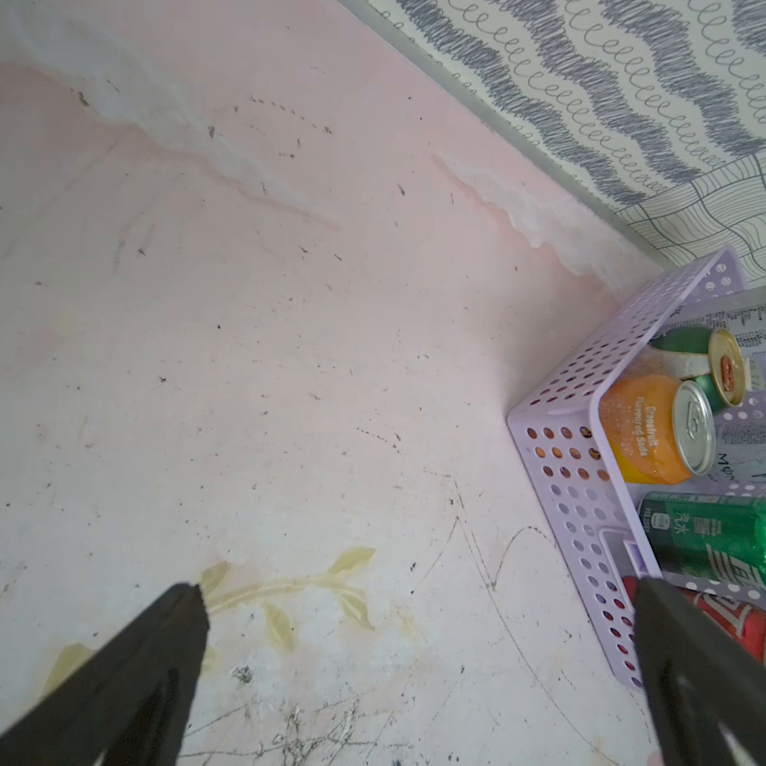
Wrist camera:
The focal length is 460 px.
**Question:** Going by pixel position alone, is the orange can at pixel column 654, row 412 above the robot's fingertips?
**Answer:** Yes.

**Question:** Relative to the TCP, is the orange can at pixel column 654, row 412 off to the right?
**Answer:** yes

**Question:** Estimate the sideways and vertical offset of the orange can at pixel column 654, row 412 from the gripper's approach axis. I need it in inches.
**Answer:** The in-plane displacement from the gripper axis to the orange can at pixel column 654, row 412 amounts to 6.2in right and 3.3in down.

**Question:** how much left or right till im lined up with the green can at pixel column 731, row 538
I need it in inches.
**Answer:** The lateral move that lines the hand up with the green can at pixel column 731, row 538 is 8.8in right.

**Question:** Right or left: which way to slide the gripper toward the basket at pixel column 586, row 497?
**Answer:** The side of the gripper that the basket at pixel column 586, row 497 is on is the right.

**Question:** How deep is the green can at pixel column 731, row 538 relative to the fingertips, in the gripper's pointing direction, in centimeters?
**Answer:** The axial distance from the jaws to the green can at pixel column 731, row 538 is 17.0cm.

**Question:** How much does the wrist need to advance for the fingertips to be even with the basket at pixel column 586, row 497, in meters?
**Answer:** The basket at pixel column 586, row 497 lies ahead of the gripper tips, along the gripper axis, by 0.180m.

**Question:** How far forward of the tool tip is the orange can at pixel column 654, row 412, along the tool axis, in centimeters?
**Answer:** The forward distance from the fingertips along the approach axis to the orange can at pixel column 654, row 412 is 18.9cm.

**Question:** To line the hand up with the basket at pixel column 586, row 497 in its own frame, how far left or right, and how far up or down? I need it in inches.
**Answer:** To line the gripper up with the basket at pixel column 586, row 497 in its own frame, it should move 4.7in right and 5.6in down.

